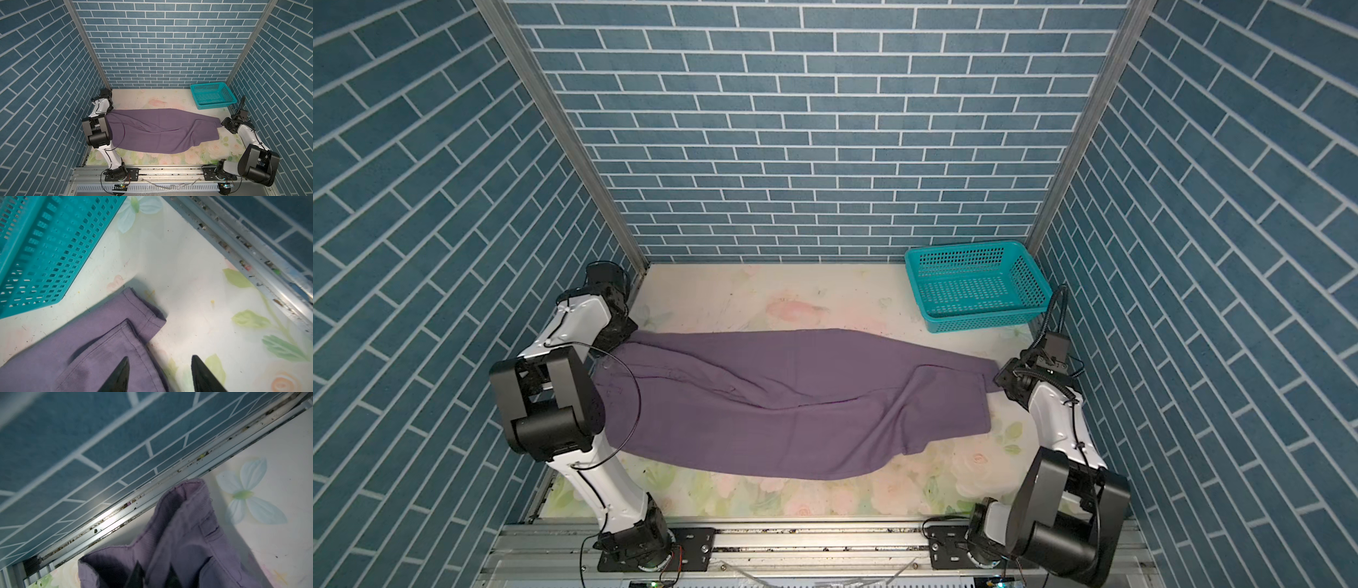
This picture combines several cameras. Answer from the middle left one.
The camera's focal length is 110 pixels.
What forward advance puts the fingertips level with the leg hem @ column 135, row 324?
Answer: Around 8.3 centimeters.
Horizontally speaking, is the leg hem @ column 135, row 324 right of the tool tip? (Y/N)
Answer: N.
